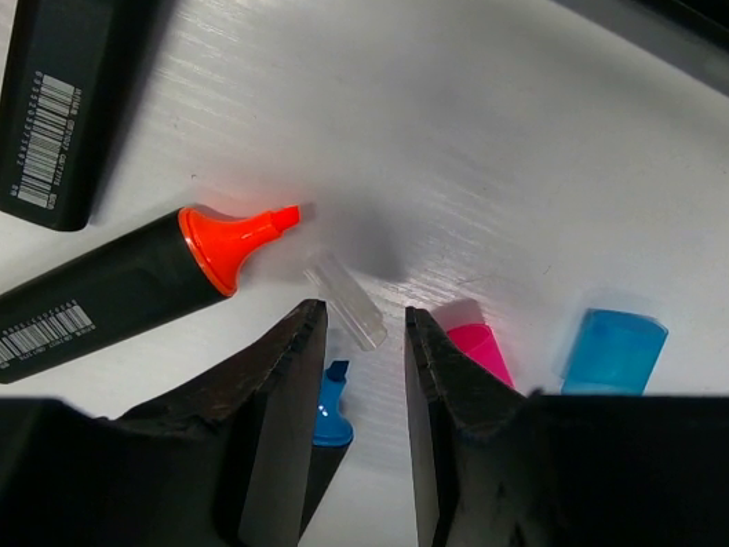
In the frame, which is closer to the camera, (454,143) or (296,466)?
(296,466)

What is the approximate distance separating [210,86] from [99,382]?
98 mm

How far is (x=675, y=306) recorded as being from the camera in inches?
6.93

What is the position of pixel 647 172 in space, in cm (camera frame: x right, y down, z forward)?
(8.3, -3.0, 15.5)

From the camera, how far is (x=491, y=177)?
0.498ft

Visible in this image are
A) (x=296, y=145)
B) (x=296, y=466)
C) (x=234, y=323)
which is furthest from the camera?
(x=234, y=323)

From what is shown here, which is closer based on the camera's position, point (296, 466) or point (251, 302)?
point (296, 466)

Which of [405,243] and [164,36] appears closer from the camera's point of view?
[164,36]

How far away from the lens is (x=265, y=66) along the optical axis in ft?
0.443

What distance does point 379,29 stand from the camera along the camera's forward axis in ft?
0.436

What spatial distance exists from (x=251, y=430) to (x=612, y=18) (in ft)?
0.436

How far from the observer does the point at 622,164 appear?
0.502 ft

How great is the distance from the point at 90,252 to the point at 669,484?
0.146 m

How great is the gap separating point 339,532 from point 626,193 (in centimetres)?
15.9

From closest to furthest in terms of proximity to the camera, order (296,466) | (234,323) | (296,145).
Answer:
(296,466)
(296,145)
(234,323)

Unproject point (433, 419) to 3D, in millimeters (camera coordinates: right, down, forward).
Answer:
(9, 20, 73)

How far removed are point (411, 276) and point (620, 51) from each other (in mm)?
84

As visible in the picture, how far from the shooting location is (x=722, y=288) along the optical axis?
0.572 ft

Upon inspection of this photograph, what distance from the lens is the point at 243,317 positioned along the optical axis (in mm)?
165

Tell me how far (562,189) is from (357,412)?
3.85 inches

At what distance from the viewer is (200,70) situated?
0.441ft

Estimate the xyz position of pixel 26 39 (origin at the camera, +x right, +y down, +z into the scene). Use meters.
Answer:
(-0.073, -0.051, 0.116)

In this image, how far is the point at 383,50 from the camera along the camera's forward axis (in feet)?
0.444
